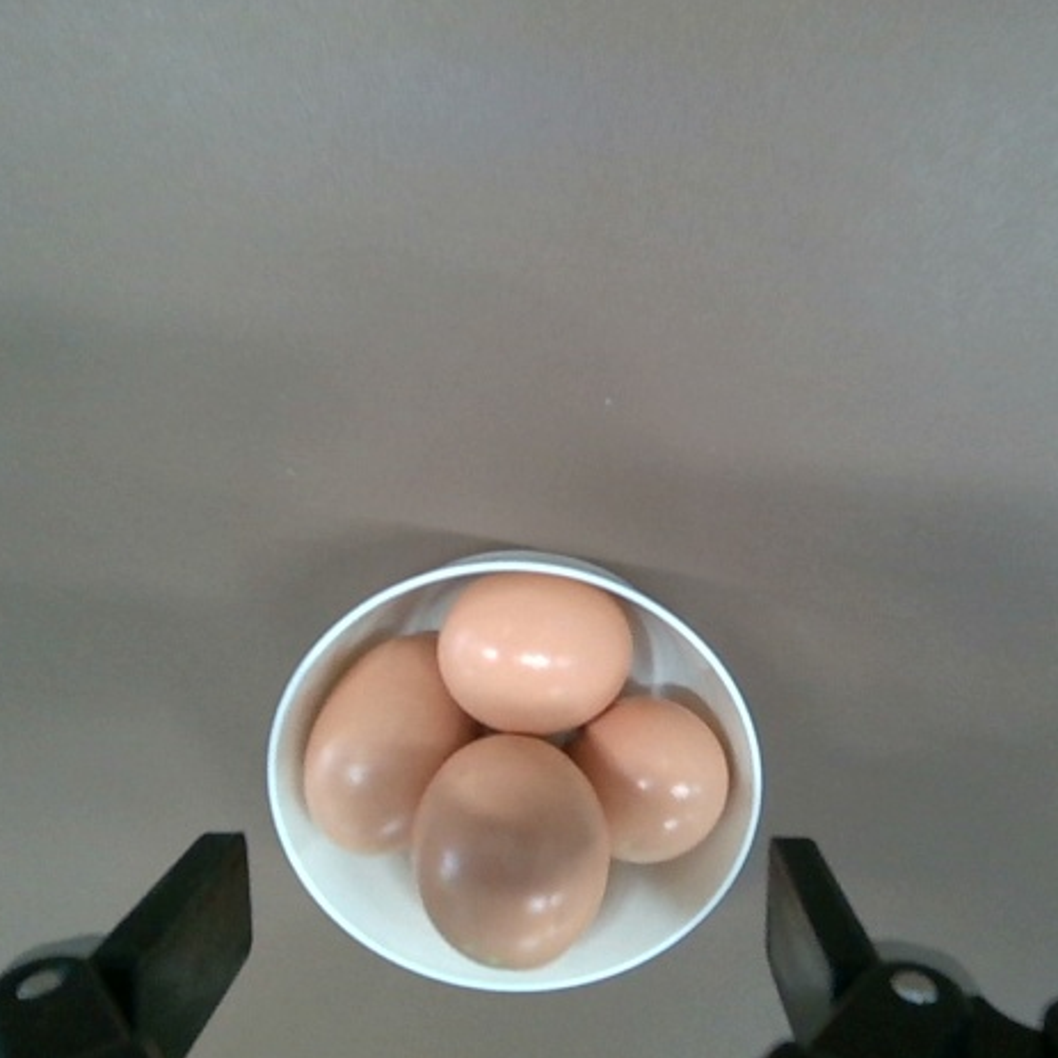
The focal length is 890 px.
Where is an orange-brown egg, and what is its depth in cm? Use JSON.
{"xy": [652, 759], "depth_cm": 21.3}
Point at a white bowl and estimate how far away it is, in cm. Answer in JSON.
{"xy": [656, 906], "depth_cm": 23.0}
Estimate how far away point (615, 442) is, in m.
0.238
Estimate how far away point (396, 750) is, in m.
0.210
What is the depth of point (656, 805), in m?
0.211
